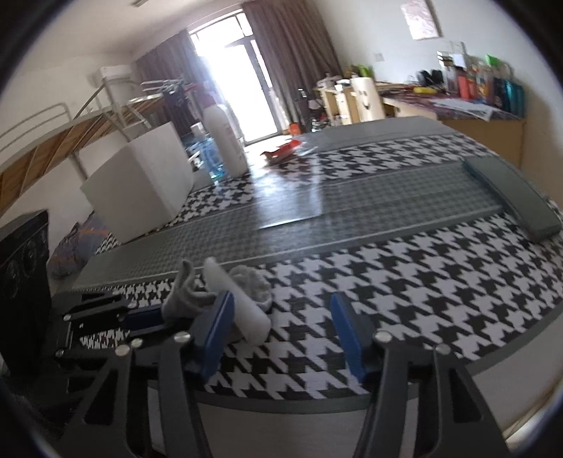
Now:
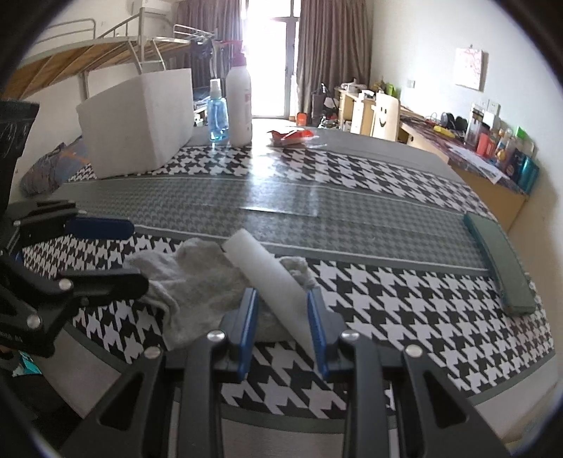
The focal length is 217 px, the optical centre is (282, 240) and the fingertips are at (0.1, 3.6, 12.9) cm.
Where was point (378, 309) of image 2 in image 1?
[396, 278]
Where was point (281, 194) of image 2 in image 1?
[286, 206]
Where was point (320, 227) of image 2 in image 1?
[326, 223]
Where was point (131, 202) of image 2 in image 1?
[158, 255]
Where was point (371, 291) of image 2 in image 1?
[386, 264]
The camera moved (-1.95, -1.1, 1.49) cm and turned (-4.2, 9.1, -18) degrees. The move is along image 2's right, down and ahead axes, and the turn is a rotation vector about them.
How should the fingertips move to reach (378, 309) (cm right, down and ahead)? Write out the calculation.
Same point in image 1: (396, 278)
Lens distortion: significant, but it mostly cancels in the depth
Without the rotation = (396, 278) rotated by (4.2, -9.1, 18) degrees = (341, 286)
Shift in x = 341 − 378 = -37 px
Pixels from centre = 341 − 282 = 59 px
Depth = (focal length × move right − pixels from centre × move ahead) / shift = (217 × (-1.95) − 59 × 1.49) / (-37) = (-423.15 − 87.91) / (-37) = -511.06 / (-37) = 13.8 cm
Right of the camera ≈ 6.9 cm
Down from the camera ≈ 4.9 cm
From the fingertips = (right, down, depth) − fingertips = (6.9, 4.9, 13.8) − (0.1, 3.6, 12.9) = (6.8, 1.3, 0.9) cm
If I closed now, would that point be between the fingertips? no
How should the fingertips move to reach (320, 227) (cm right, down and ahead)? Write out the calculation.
Same point in image 1: (326, 223)
Lens distortion: small
Without the rotation = (326, 223) rotated by (4.2, -9.1, 18) degrees = (297, 217)
Shift in x = 297 − 320 = -23 px
Pixels from centre = 297 − 282 = 15 px
Depth = (focal length × move right − pixels from centre × move ahead) / shift = (217 × (-1.95) − 15 × 1.49) / (-23) = (-423.15 − 22.35) / (-23) = -445.5 / (-23) = 19.4 cm
Right of the camera = (x − centre x) × depth / focal length = (320 − 282) × 19.4 / 217 = 3.4 cm
Down from the camera = (y − centre y) × depth / focal length = (227 − 240) × 19.4 / 217 = -1.2 cm
From the fingertips = (right, down, depth) − fingertips = (3.4, -1.2, 19.4) − (0.1, 3.6, 12.9) = (3.3, -4.8, 6.5) cm
If I closed now, would that point be between the fingertips? no
